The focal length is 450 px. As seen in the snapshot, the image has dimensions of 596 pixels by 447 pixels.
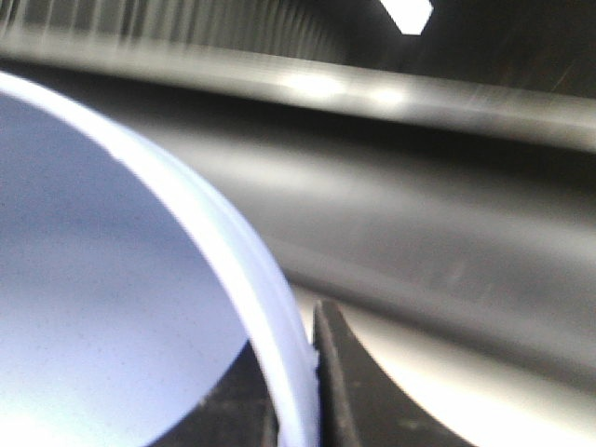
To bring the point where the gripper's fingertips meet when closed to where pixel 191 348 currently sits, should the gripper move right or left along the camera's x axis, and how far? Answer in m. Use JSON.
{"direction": "left", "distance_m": 0.036}

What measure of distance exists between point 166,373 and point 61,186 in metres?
0.066

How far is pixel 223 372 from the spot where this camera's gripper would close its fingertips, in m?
0.039

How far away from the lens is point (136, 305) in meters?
0.148

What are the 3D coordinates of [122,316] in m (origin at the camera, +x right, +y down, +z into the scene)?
(-0.058, 0.033, 0.148)

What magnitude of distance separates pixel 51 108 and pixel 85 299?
89mm

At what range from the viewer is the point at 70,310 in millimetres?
148

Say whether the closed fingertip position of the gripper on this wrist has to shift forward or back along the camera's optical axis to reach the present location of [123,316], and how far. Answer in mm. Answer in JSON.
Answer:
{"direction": "forward", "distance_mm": 31}

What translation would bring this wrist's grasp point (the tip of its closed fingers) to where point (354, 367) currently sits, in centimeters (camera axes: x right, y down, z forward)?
(0.9, -0.4, -3.5)

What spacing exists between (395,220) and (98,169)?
0.219 meters

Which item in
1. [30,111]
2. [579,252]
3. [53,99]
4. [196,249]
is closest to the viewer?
[53,99]

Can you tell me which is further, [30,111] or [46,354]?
[46,354]

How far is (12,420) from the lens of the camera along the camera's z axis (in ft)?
0.486

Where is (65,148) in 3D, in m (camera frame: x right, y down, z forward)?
(-0.060, -0.017, 0.117)

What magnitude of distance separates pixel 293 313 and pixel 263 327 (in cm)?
2.0

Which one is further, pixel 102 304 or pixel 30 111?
pixel 102 304

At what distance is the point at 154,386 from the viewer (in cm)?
14.7

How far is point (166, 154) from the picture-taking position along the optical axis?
10.6cm

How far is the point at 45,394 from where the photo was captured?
0.490ft

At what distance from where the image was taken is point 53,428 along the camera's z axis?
14.9 cm

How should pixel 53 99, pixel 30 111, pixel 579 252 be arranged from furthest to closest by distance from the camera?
pixel 579 252 → pixel 30 111 → pixel 53 99

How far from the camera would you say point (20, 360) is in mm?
148

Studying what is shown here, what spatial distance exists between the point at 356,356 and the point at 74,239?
10.1cm

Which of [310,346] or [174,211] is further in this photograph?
[310,346]

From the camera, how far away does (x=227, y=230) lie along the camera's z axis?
9.0cm

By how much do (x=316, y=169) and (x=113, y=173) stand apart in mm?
230

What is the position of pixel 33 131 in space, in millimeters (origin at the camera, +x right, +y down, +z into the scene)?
(-63, -19, 109)
